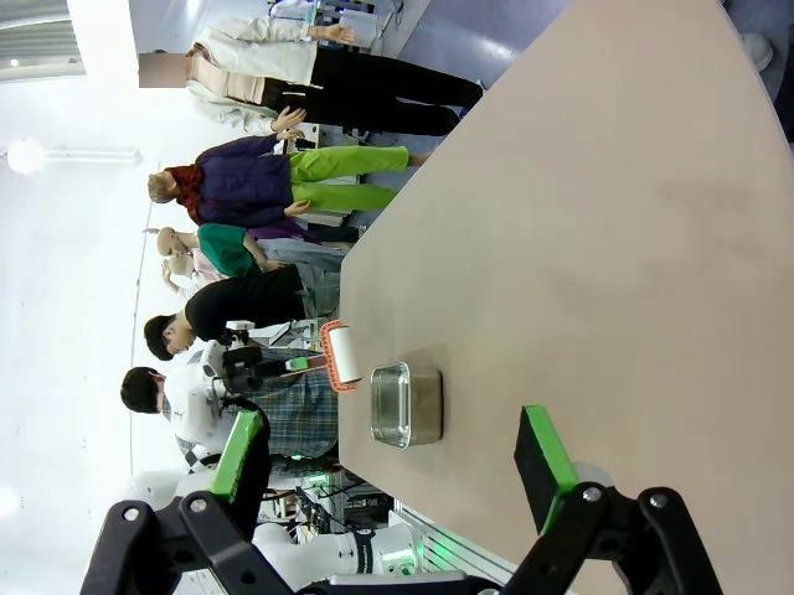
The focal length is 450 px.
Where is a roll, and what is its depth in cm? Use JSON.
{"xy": [340, 340], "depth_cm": 80.8}
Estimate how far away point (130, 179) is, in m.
4.577
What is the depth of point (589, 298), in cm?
37.8
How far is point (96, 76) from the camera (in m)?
3.858
